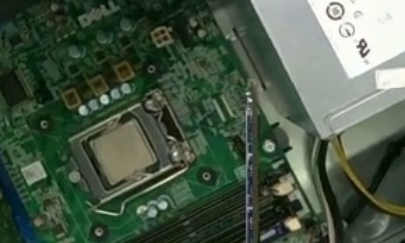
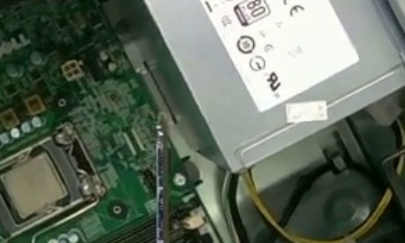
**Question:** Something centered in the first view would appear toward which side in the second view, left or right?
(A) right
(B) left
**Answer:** B

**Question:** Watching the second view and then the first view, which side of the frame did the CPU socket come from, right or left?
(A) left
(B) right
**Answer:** A

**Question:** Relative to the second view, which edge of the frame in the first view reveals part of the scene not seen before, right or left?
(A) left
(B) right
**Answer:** A

